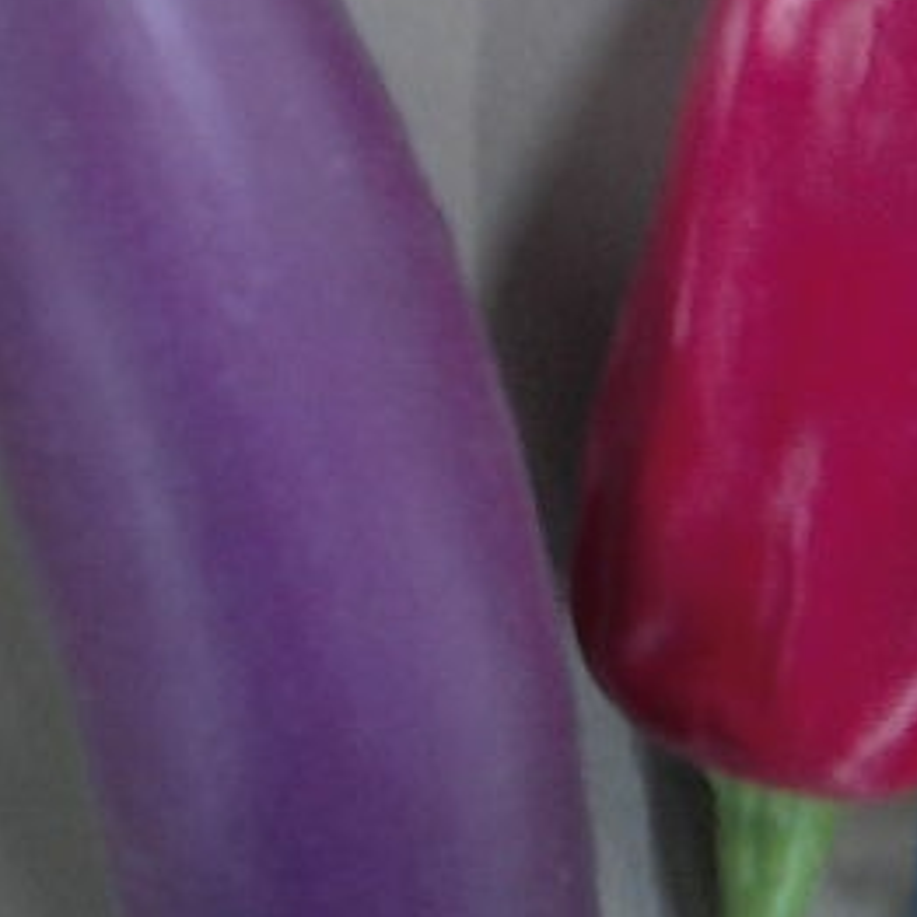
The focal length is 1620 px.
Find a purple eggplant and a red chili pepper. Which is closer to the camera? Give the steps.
Purple eggplant: pixel (176, 229), depth ≈ 10.0 cm
Red chili pepper: pixel (806, 554), depth ≈ 14.0 cm
Comparison: 10.0 < 14.0
Closer to the camera: purple eggplant
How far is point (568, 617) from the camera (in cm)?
16.9
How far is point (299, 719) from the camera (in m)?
0.10
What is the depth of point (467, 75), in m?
0.17
